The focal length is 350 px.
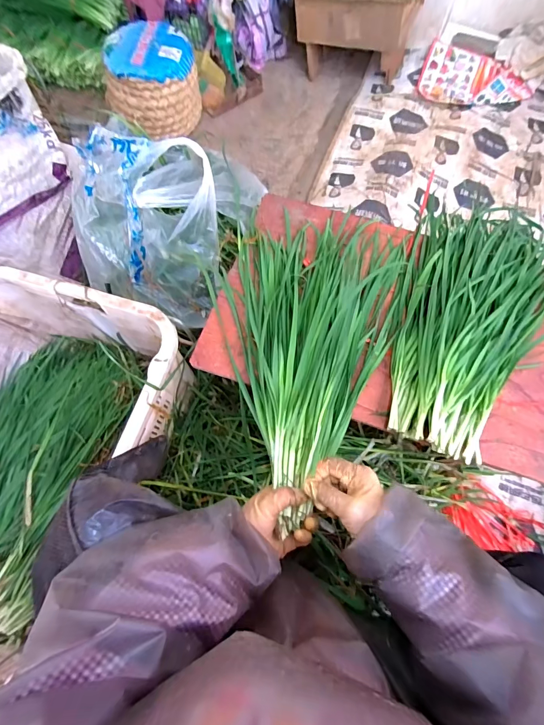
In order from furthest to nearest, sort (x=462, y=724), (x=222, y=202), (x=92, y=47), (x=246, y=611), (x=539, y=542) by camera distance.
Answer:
(x=92, y=47) → (x=539, y=542) → (x=222, y=202) → (x=246, y=611) → (x=462, y=724)

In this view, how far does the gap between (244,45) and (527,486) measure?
1602 millimetres

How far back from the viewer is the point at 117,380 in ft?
2.628

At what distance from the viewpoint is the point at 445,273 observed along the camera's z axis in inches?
22.74

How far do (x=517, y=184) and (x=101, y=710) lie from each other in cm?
141.8

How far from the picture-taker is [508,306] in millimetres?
547

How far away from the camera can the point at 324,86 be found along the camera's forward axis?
1228mm

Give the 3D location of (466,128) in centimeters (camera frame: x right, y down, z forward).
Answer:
(60.8, -73.3, 108.4)

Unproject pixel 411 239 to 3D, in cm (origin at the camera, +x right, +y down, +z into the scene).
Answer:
(25.4, -22.4, 63.0)

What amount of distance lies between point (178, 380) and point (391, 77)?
122.7 cm

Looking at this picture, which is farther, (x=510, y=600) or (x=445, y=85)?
(x=445, y=85)

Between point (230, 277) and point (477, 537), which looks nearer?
point (230, 277)

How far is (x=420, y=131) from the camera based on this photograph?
1101 mm

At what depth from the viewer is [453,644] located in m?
0.318

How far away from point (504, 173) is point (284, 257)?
90.6 cm

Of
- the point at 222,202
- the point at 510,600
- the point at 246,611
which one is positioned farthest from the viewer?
the point at 222,202

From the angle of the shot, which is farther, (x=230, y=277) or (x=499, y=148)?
(x=499, y=148)

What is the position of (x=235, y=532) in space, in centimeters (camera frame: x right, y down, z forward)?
(-4.3, 20.0, 40.9)

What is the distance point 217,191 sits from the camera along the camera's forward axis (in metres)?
0.677

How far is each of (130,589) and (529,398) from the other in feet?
1.980

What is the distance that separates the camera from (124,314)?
636 mm

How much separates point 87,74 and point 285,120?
0.685 m

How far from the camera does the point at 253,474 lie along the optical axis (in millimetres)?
607
